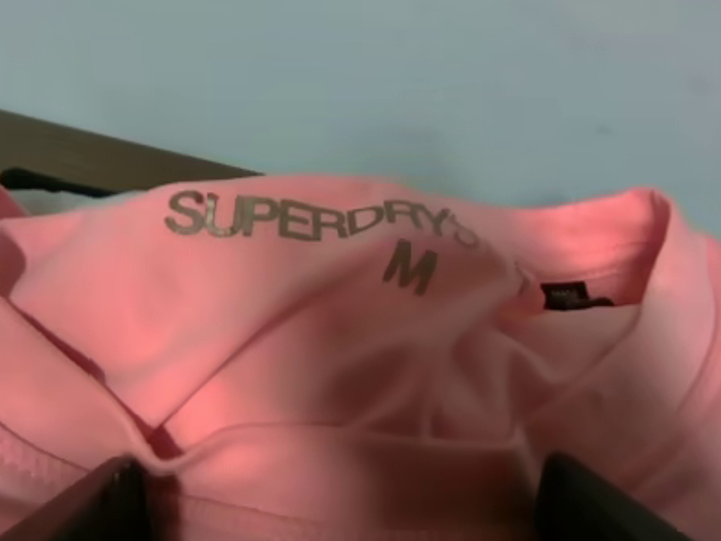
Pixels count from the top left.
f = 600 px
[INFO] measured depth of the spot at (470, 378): 0.12m.
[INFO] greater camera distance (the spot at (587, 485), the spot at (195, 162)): The spot at (195, 162).
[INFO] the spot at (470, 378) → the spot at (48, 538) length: 0.08m.
